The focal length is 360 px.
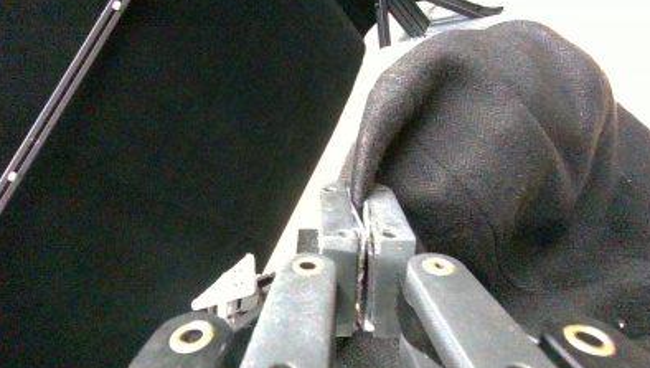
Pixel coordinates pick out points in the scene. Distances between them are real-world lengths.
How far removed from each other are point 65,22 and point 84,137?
0.998 ft

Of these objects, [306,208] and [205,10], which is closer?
[306,208]

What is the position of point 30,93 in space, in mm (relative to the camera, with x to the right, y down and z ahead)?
(-763, -235, 911)

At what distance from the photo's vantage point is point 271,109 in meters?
1.345

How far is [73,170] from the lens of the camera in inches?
40.27

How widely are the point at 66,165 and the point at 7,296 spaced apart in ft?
1.375

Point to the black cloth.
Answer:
[502, 154]

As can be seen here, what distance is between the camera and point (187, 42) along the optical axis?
111.1cm

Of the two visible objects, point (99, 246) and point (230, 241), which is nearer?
point (99, 246)

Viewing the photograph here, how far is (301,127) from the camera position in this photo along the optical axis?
1.439m

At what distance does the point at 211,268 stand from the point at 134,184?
0.436 m

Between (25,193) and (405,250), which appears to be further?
(25,193)

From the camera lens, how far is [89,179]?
105.3 cm

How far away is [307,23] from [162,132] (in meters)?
0.667

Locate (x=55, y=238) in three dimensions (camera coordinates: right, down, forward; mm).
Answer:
(-802, 162, 1043)

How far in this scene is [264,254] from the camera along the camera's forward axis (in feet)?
4.877

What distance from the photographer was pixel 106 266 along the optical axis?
115.0 cm

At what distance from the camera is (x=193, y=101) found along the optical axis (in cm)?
117.1
